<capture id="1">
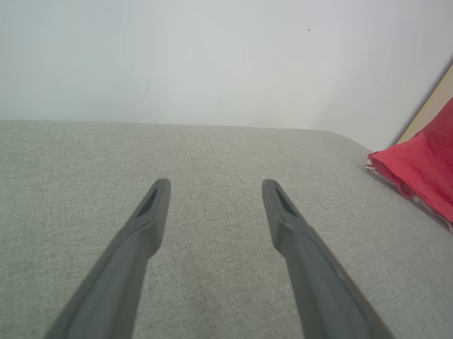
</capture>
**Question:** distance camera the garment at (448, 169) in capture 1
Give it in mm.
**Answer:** From where the picture was taken, the garment at (448, 169) in capture 1 is about 349 mm away.

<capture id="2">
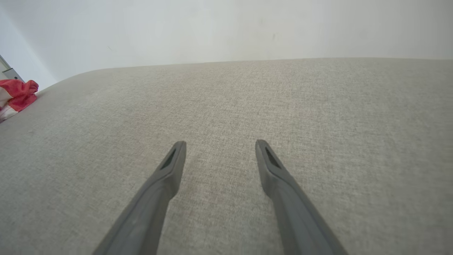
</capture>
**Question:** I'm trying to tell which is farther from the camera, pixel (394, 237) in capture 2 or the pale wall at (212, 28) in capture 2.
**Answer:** Of pixel (394, 237) in capture 2 and the pale wall at (212, 28) in capture 2, the camera is farther from the pale wall at (212, 28) in capture 2.

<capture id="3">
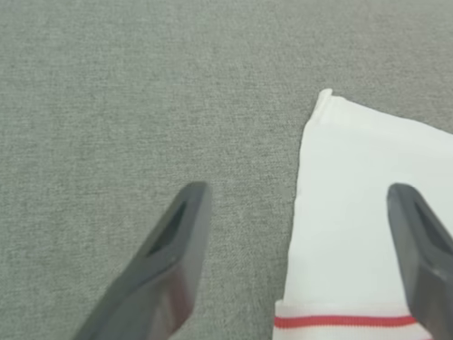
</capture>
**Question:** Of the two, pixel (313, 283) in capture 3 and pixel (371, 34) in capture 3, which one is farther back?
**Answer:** Measured from the camera, the farther of pixel (313, 283) in capture 3 and pixel (371, 34) in capture 3 is pixel (371, 34) in capture 3.

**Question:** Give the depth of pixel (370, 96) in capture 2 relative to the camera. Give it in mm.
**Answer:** Pixel (370, 96) in capture 2 sits 143 mm from the camera.

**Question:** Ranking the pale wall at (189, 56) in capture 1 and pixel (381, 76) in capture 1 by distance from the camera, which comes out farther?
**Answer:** Of the pale wall at (189, 56) in capture 1 and pixel (381, 76) in capture 1, the one farther from the camera is pixel (381, 76) in capture 1.

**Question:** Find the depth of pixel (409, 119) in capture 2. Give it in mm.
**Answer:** From where the picture was taken, pixel (409, 119) in capture 2 is about 118 mm away.

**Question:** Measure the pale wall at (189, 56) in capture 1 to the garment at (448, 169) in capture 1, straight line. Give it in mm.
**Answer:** A string stretched from the pale wall at (189, 56) in capture 1 to the garment at (448, 169) in capture 1 would measure 488 mm.

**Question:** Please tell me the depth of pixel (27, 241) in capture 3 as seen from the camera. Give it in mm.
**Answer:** The distance between the lens and pixel (27, 241) in capture 3 is 163 mm.

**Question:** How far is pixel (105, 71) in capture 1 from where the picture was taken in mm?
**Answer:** The camera depth at pixel (105, 71) in capture 1 is 411 mm.

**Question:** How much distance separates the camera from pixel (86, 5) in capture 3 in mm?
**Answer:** From where the picture was taken, pixel (86, 5) in capture 3 is about 241 mm away.

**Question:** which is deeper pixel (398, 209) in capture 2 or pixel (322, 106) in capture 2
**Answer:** Of the two, pixel (398, 209) in capture 2 and pixel (322, 106) in capture 2, the farther is pixel (322, 106) in capture 2.

